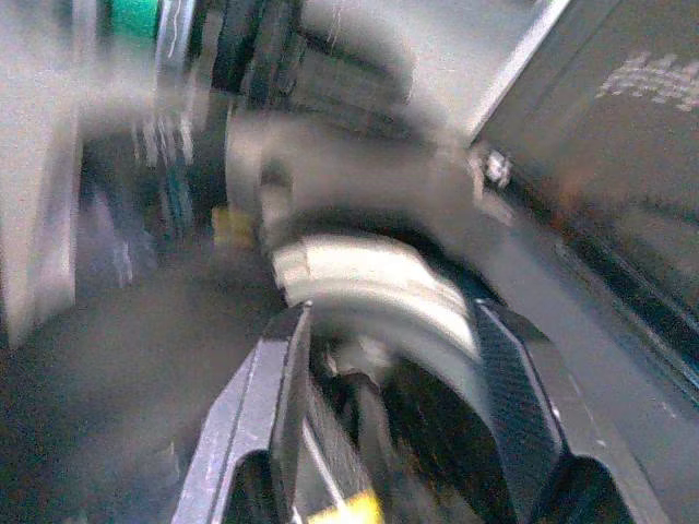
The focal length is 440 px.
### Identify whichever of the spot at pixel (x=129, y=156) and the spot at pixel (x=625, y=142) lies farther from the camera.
the spot at pixel (x=625, y=142)

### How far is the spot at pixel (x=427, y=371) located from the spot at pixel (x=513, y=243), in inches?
8.0 inches

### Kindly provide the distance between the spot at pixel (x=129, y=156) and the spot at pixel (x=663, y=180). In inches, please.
16.8 inches

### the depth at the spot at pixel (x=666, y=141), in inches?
14.8 inches

